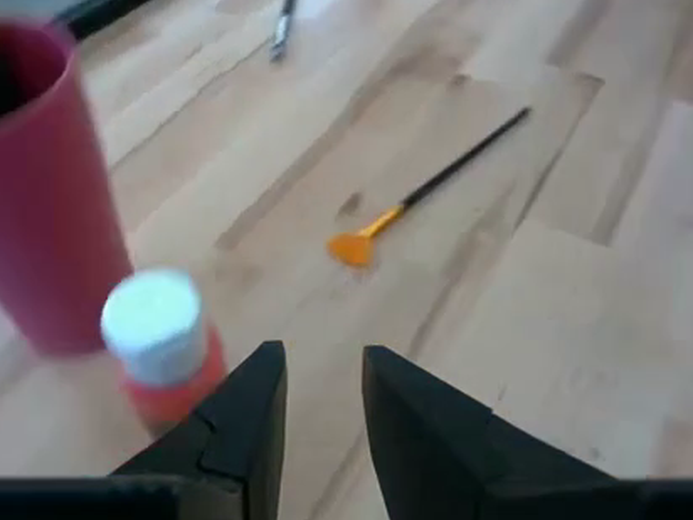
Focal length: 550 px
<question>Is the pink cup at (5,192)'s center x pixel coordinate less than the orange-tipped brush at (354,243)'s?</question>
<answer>Yes</answer>
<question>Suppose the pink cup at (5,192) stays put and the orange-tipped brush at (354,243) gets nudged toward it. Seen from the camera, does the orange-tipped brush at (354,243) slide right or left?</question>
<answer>Left</answer>
